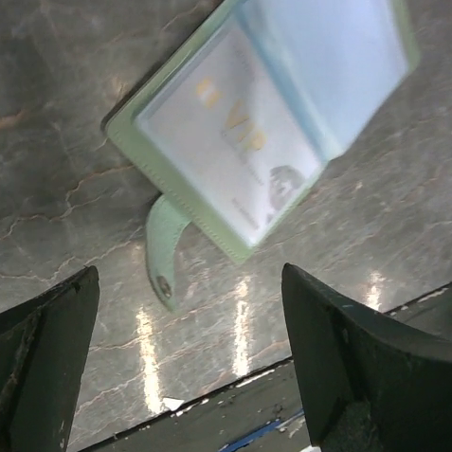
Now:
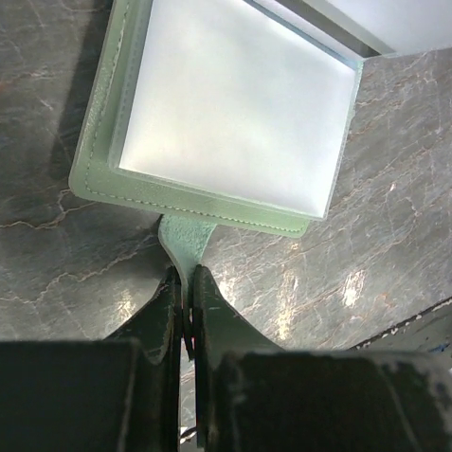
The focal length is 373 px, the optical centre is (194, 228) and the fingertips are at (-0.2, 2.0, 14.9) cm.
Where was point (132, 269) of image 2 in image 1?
[127, 255]
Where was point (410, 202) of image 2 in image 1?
[379, 198]
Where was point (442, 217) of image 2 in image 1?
[415, 212]
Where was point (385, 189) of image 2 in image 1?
[351, 187]
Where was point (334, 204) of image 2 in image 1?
[304, 200]
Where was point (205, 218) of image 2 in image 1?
[184, 211]
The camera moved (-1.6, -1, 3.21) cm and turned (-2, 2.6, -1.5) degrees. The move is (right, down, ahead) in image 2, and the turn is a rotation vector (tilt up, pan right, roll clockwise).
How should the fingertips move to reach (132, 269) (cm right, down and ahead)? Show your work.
Same point in image 1: (127, 255)
Lens distortion: small
Without the rotation = (127, 255) rotated by (2, -2.6, 1.5) degrees = (109, 240)
Shift in y = 240 - 269 = -29 px
Pixels from centre = 240 - 228 = 12 px
Depth = (focal length · move down - pixels from centre · move ahead) / shift = (373 · (-1) - 12 · 3.21) / (-29) = (-373 - 38.52) / (-29) = -411.52 / (-29) = 14.2 cm
Right of the camera = (x - centre x) · depth / focal length = (132 - 194) · 14.2 / 373 = -2.4 cm
Down from the camera = (y - centre y) · depth / focal length = (269 - 228) · 14.2 / 373 = 1.6 cm
From the fingertips = (right, down, depth) - fingertips = (-2.4, 1.6, 14.2) - (-0.2, 2.0, 14.9) = (-2.2, -0.4, -0.7) cm
Between the fingers? maybe
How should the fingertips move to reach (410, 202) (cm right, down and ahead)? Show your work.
Same point in image 1: (379, 198)
Lens distortion: small
Without the rotation = (379, 198) rotated by (2, -2.6, 1.5) degrees = (360, 190)
Shift in x = 360 - 410 = -50 px
Pixels from centre = 360 - 194 = 166 px
Depth = (focal length · move right - pixels from centre · move ahead) / shift = (373 · (-1.6) - 166 · 3.21) / (-50) = (-596.8 - 532.86) / (-50) = -1129.66 / (-50) = 22.6 cm
Right of the camera ≈ 13.3 cm
Down from the camera ≈ -1.6 cm
From the fingertips = (right, down, depth) - fingertips = (13.3, -1.6, 22.6) - (-0.2, 2.0, 14.9) = (13.5, -3.6, 7.7) cm
Between the fingers? no
